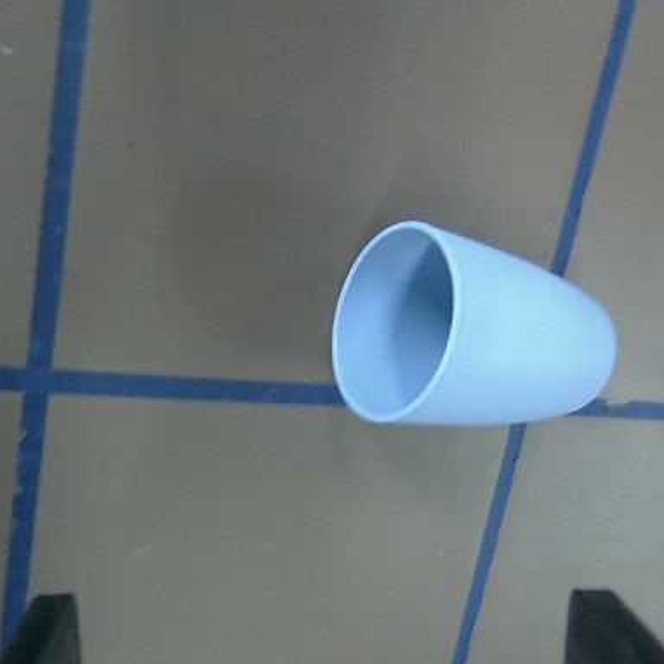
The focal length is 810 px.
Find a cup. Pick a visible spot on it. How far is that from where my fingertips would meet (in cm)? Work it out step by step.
Where the fingertips would meet: pixel (320, 611), depth ≈ 15.9 cm
Cup: pixel (477, 325), depth ≈ 29.0 cm
Forward = object depth - fingertip depth = 29.0 - 15.9 = 13.1 cm
Right of the fingertips ≈ 6.5 cm
Down from the fingertips ≈ -7.0 cm
Distance = √(forward² + right² + down²) = √(13.1² + 6.5² + (-7.0)²) = 16.2 cm
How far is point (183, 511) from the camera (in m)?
0.356
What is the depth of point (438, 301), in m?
0.359
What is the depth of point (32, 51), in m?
0.282
